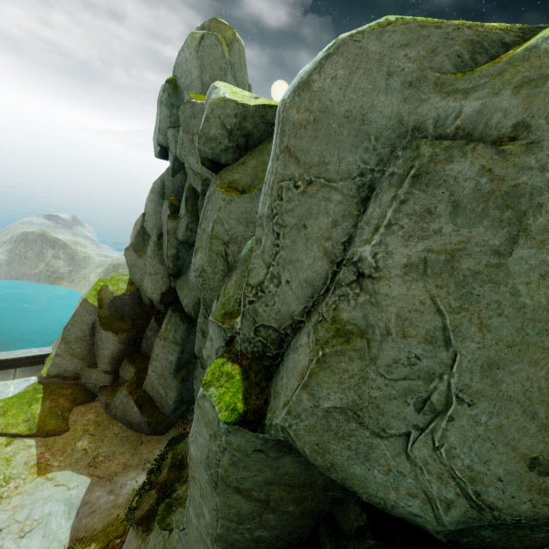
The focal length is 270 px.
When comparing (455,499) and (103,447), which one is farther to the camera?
(103,447)

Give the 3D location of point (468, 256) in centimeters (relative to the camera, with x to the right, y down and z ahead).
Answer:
(153, -14, 217)

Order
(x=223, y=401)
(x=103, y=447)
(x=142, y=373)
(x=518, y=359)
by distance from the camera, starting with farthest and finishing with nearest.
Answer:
(x=142, y=373)
(x=103, y=447)
(x=223, y=401)
(x=518, y=359)

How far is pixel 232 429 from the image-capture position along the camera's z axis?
2953 mm

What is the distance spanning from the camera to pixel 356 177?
112 inches

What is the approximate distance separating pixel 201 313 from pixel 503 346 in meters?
6.06

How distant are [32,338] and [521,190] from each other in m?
50.8

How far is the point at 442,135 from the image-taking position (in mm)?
2375

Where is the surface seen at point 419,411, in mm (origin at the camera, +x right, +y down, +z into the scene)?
(1272, 1197, 2402)

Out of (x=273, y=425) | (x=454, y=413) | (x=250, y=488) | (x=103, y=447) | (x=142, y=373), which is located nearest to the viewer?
(x=454, y=413)

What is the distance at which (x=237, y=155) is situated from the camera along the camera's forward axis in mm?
6695

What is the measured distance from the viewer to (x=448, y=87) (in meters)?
2.40

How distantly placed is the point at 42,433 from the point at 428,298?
18.4m

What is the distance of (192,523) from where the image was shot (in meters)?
4.68

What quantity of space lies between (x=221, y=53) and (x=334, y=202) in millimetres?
12146

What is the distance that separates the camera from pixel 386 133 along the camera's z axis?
105 inches

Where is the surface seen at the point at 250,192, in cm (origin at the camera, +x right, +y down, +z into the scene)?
(-54, -189, 633)

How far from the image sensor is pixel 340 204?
2.92 m

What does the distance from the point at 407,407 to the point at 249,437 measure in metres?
1.67

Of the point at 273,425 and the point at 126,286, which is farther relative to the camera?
the point at 126,286

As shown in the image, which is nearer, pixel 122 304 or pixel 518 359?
pixel 518 359

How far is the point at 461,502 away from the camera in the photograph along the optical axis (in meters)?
2.32

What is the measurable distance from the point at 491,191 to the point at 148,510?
1164 cm
